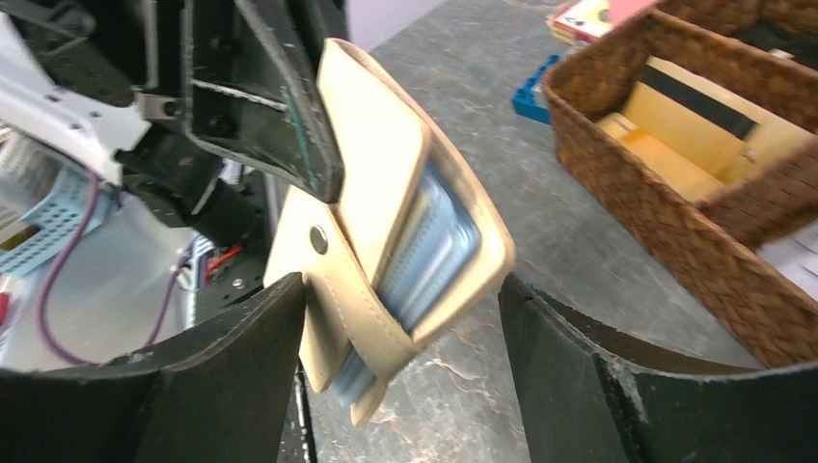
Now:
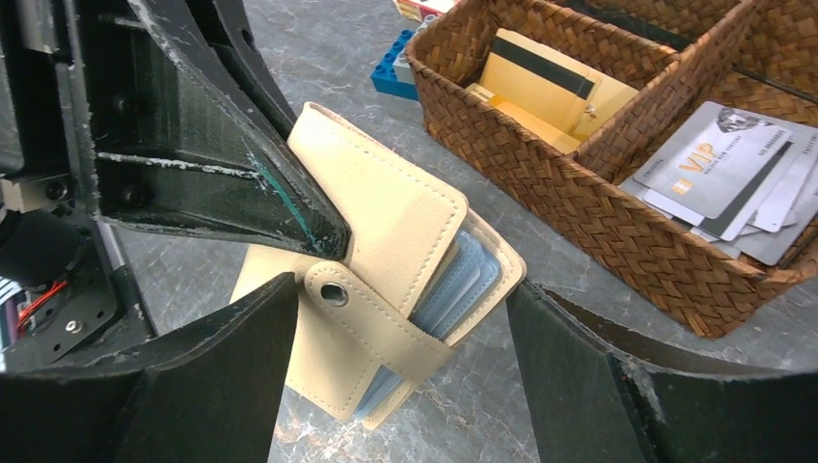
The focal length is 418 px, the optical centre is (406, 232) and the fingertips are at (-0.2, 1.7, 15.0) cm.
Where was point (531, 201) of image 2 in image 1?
[653, 245]
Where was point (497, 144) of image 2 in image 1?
[621, 181]
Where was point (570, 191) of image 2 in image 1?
[692, 243]
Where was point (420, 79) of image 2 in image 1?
[552, 108]
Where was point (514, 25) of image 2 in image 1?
[670, 54]
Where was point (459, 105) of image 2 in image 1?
[586, 137]
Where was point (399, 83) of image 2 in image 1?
[537, 108]
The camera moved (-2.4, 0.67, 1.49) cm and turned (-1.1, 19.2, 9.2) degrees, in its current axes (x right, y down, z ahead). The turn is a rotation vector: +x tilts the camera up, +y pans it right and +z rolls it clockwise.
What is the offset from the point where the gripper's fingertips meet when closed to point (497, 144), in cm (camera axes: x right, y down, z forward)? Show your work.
In image 1: (621, 181)
Lens distortion: small
With the camera's turn undone = (621, 181) rotated by (1.1, -19.2, -9.2) degrees = (456, 158)
Parallax in x = 456 - 497 = -41 px
Pixels from centre = 456 - 406 = 50 px
Depth = (focal length * move right - pixels from centre * move ahead) / parallax = (418 * (-2.4) - 50 * 1.49) / (-41) = (-1003.2 - 74.5) / (-41) = -1077.7 / (-41) = 26.3 cm
Right of the camera = (x - centre x) * depth / focal length = (497 - 406) * 26.3 / 418 = 5.7 cm
Down from the camera = (y - centre y) * depth / focal length = (144 - 232) * 26.3 / 418 = -5.5 cm
Offset = (right, down, depth) - fingertips = (5.7, -5.5, 26.3) - (-0.2, 1.7, 15.0) = (5.9, -7.2, 11.3) cm
Is that point where the fingertips would close? no
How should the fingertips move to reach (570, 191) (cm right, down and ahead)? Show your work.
In image 1: (692, 243)
Lens distortion: small
With the camera's turn undone = (692, 243) rotated by (1.1, -19.2, -9.2) degrees = (518, 205)
Parallax in x = 518 - 570 = -52 px
Pixels from centre = 518 - 406 = 112 px
Depth = (focal length * move right - pixels from centre * move ahead) / parallax = (418 * (-2.4) - 112 * 1.49) / (-52) = (-1003.2 - 166.88) / (-52) = -1170.08 / (-52) = 22.5 cm
Right of the camera = (x - centre x) * depth / focal length = (570 - 406) * 22.5 / 418 = 8.8 cm
Down from the camera = (y - centre y) * depth / focal length = (191 - 232) * 22.5 / 418 = -2.2 cm
Offset = (right, down, depth) - fingertips = (8.8, -2.2, 22.5) - (-0.2, 1.7, 15.0) = (9.0, -3.9, 7.5) cm
Is that point where the fingertips would close? no
